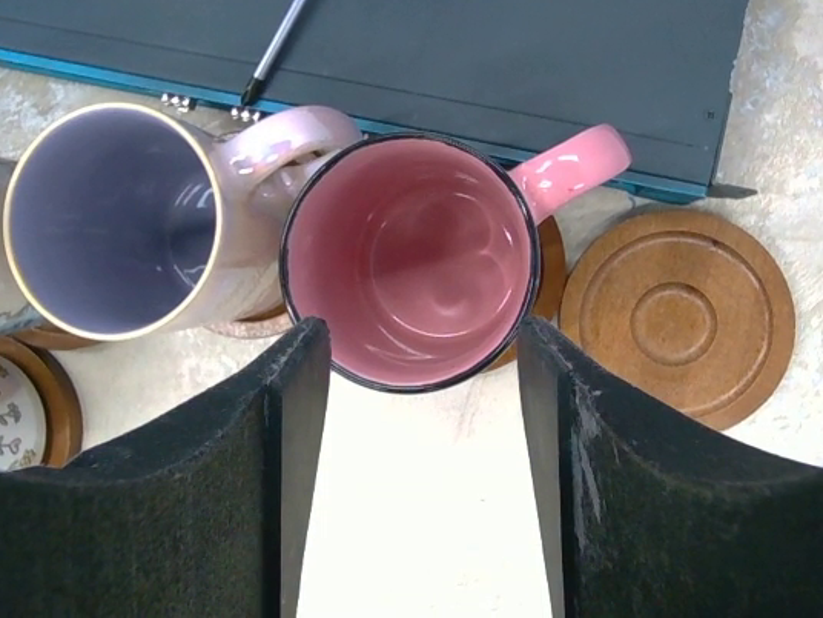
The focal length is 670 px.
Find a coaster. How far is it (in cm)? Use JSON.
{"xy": [677, 314], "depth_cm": 32.3}
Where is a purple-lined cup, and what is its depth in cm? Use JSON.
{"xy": [148, 206], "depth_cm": 30.8}
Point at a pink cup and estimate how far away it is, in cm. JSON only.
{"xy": [410, 240], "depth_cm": 32.9}
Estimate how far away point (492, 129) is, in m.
0.300
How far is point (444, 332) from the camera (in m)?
0.331
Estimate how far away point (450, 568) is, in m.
0.342
